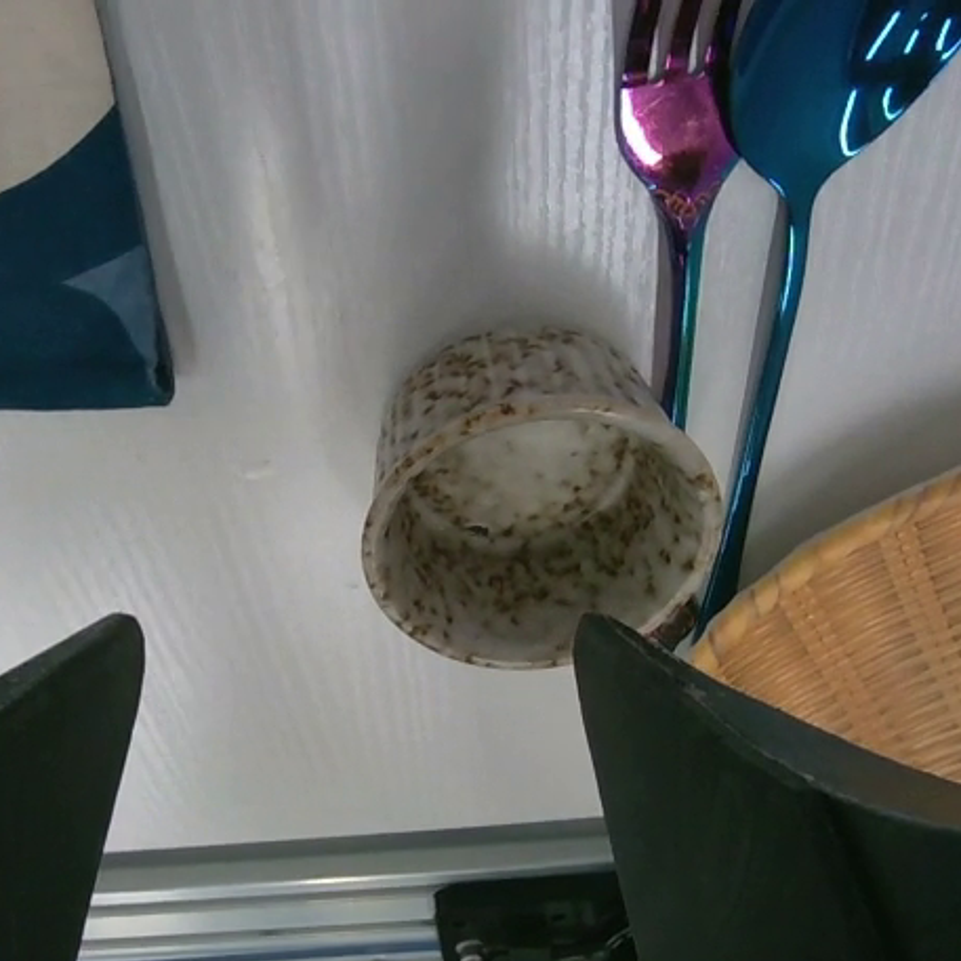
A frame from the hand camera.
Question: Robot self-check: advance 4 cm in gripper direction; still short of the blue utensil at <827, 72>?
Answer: Yep.

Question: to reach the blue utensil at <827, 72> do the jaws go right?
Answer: Yep.

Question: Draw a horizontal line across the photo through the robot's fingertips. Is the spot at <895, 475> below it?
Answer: Nope.

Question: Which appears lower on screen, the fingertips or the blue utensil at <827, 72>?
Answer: The fingertips.

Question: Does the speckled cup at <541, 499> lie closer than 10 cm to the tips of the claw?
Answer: Yep.

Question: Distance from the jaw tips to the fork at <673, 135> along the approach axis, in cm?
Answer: 6.8

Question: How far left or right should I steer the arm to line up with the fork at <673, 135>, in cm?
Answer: right: 5.8

